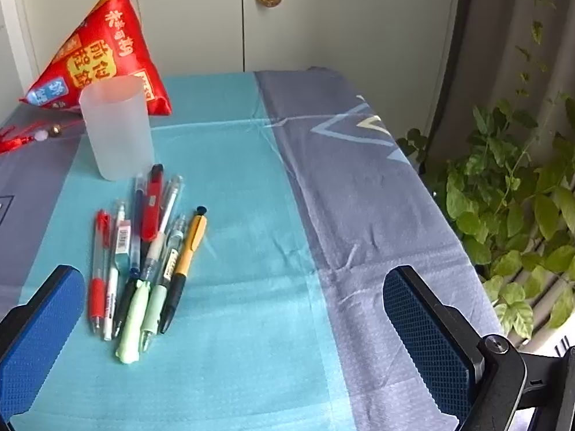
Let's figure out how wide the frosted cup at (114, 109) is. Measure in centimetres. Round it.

6 centimetres

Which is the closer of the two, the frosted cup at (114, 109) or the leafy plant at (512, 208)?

the frosted cup

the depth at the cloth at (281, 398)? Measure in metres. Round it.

0.19 metres

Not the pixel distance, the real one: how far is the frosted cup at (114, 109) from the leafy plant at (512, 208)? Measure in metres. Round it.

0.62 metres

